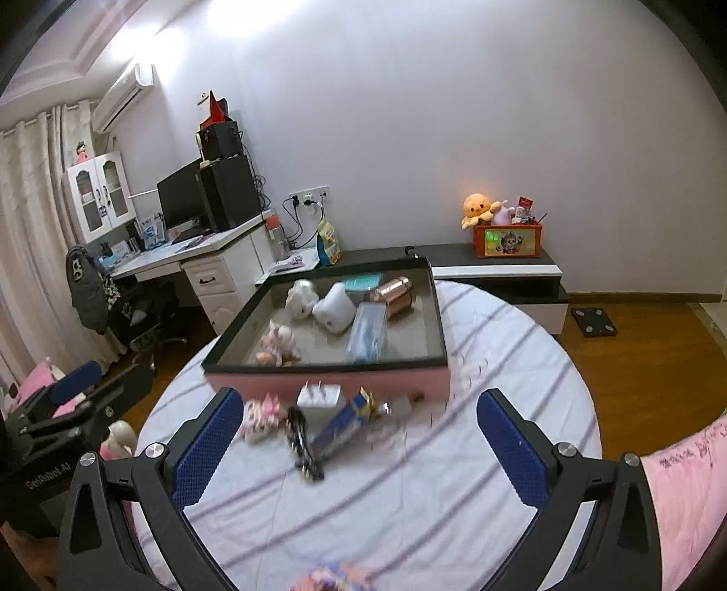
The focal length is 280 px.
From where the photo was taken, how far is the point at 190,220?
5.215ft

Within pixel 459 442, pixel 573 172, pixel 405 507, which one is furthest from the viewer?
pixel 573 172

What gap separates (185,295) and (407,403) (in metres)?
2.464

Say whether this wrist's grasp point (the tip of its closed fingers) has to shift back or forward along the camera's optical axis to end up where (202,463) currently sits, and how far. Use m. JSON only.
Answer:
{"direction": "back", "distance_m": 0.060}

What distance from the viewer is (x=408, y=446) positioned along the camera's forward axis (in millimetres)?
229

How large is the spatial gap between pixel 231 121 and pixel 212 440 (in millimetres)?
1642

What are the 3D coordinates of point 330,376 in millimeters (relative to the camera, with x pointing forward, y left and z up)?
(264, 26, -62)

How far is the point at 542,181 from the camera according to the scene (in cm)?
108.1

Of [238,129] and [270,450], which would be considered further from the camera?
[238,129]

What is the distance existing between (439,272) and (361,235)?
550 millimetres

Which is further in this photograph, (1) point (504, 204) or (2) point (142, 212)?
(2) point (142, 212)

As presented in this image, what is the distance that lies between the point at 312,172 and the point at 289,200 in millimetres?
220

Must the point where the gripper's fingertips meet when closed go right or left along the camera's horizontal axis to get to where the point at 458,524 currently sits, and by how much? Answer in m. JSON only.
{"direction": "right", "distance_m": 0.074}

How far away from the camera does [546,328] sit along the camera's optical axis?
1.116 meters

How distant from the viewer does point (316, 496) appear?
200 millimetres

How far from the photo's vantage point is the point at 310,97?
3.694 feet

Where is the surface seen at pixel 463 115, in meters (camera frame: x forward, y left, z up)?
(1.023, -0.506, 0.936)

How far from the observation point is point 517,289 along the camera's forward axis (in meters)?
1.081

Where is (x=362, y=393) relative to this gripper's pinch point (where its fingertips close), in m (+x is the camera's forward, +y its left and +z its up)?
(0.101, -0.003, -0.032)

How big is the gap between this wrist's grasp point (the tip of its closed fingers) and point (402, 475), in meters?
0.131

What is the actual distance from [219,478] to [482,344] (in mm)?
330

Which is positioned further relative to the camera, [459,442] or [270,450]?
[270,450]

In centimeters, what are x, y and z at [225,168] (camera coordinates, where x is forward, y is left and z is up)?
(117.2, 66.9, 72.6)

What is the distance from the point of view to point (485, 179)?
46.32 inches

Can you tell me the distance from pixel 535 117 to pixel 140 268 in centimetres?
234.2

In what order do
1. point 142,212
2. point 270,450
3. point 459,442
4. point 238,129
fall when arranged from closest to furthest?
point 459,442 < point 270,450 < point 238,129 < point 142,212

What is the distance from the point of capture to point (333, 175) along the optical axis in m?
1.355
